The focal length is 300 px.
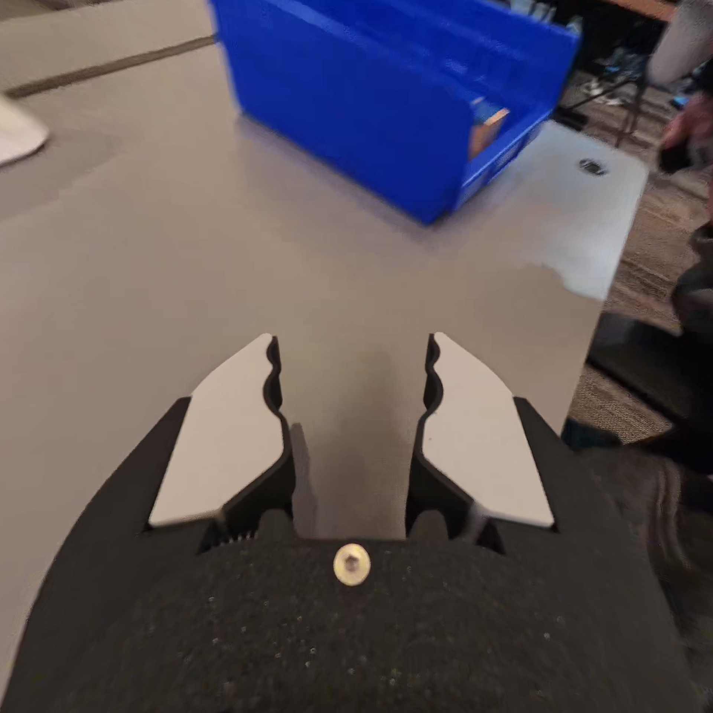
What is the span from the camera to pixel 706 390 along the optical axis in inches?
10.26

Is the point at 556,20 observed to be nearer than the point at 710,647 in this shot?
No

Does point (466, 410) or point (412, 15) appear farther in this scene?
point (412, 15)

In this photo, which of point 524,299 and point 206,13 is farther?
point 206,13

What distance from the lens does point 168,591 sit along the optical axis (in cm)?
4.6

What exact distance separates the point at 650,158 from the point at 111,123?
9.775ft

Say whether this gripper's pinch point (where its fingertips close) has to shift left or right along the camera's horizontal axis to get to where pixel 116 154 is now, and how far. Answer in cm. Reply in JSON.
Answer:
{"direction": "left", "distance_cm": 22.3}

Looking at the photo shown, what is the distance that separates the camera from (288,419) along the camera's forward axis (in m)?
0.183

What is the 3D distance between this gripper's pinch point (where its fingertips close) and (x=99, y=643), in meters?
0.118

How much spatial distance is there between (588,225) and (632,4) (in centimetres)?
128.9

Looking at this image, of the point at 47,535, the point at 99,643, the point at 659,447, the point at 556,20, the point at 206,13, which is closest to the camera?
the point at 99,643

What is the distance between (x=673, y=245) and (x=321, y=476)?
224.7cm

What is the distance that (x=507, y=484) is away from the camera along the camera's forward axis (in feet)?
0.215

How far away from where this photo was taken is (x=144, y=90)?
33.6 cm

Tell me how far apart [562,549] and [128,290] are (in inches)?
10.51

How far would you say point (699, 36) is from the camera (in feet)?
0.596

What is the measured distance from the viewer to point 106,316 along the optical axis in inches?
7.91

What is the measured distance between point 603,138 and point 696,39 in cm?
265.2

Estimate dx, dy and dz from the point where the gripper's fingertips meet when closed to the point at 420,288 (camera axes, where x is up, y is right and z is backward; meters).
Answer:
(0.046, 0.054, -0.103)

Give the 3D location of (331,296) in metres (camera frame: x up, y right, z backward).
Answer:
(0.046, -0.019, -0.232)

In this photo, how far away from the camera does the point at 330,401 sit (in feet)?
0.629

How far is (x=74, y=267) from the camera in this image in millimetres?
216

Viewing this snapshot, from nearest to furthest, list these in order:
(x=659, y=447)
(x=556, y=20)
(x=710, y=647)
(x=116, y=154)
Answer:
(x=710, y=647) < (x=116, y=154) < (x=659, y=447) < (x=556, y=20)

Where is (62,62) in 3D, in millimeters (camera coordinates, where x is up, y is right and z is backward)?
(336, -336, -343)

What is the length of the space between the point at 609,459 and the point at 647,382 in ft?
0.248

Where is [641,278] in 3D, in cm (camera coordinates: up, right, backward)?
(36.2, 132.6, -139.2)

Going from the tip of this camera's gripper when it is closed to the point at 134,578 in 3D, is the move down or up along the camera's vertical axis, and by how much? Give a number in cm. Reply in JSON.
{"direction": "down", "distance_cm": 4.7}
